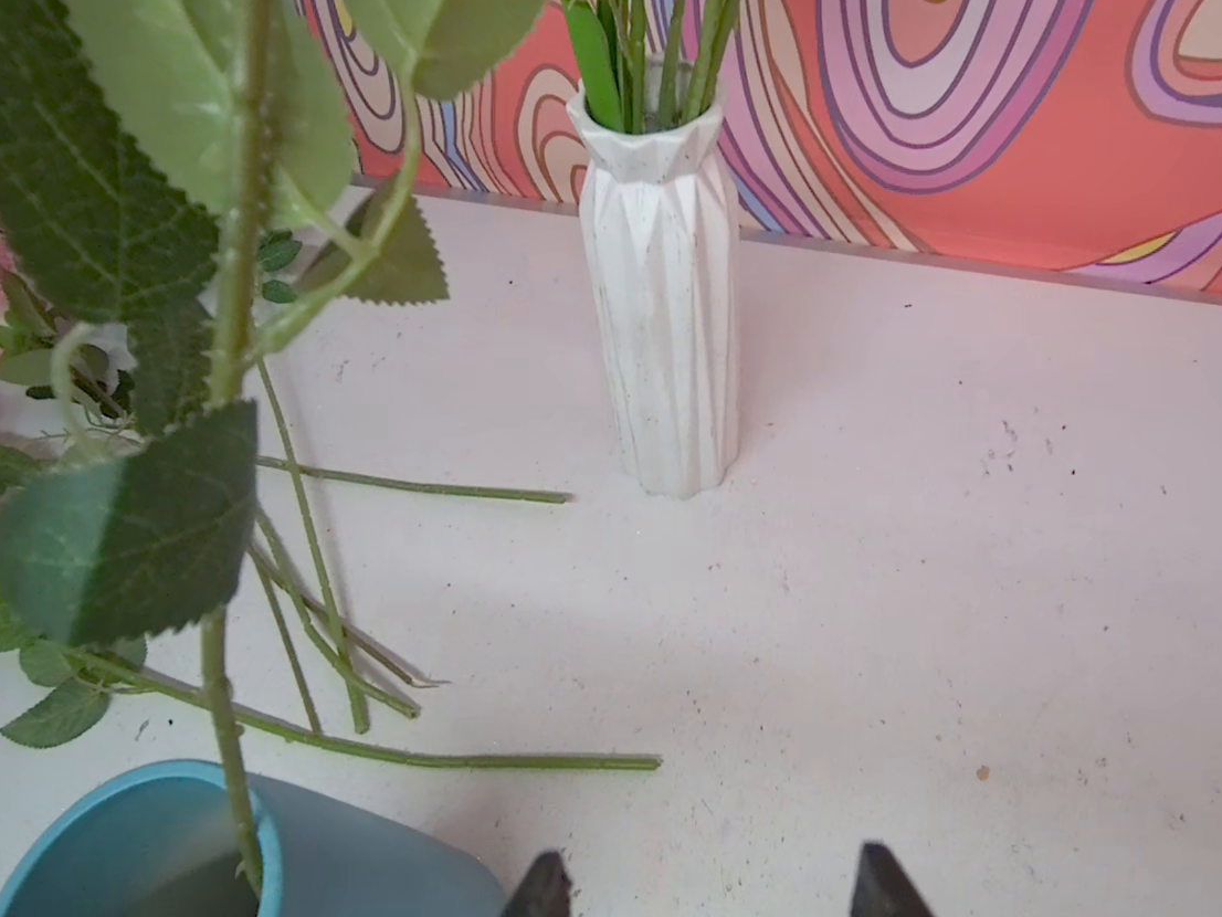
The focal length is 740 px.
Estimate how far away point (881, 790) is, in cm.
39.5
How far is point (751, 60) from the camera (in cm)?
58.5
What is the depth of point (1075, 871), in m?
0.37
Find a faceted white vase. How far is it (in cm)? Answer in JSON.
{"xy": [656, 197], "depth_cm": 34.2}
